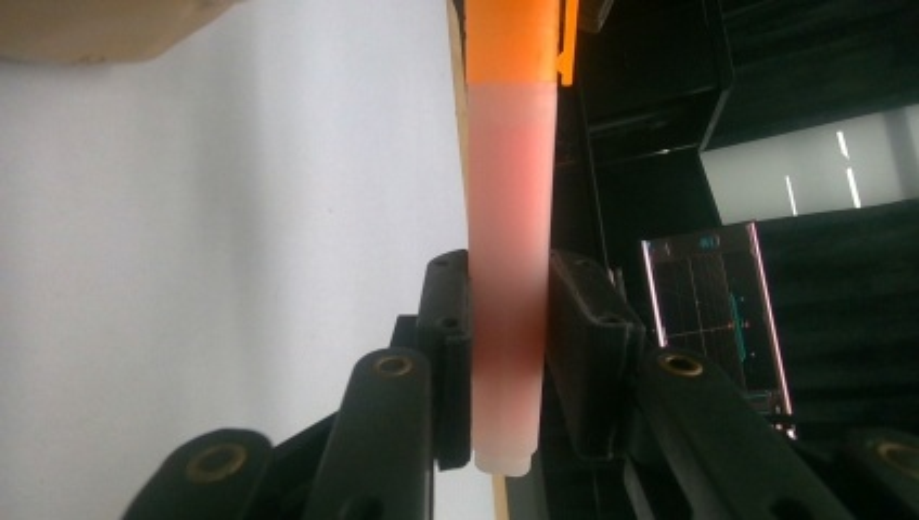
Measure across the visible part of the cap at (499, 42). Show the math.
True size ≈ 1.7 cm
Endpoints: (467, 42), (555, 42)
Apparent size = 555 - 467 = 88 px
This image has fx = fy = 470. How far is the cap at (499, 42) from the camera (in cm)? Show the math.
Depth = focal length * true size / apparent size = 470 * 1.7 / 88 = 9.1 cm
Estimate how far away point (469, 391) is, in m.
0.075
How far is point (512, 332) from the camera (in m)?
0.091
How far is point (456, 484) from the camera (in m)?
0.358
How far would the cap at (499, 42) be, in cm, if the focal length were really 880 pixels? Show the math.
Depth = focal length * true size / apparent size = 880 * 1.7 / 88 = 17.0 cm
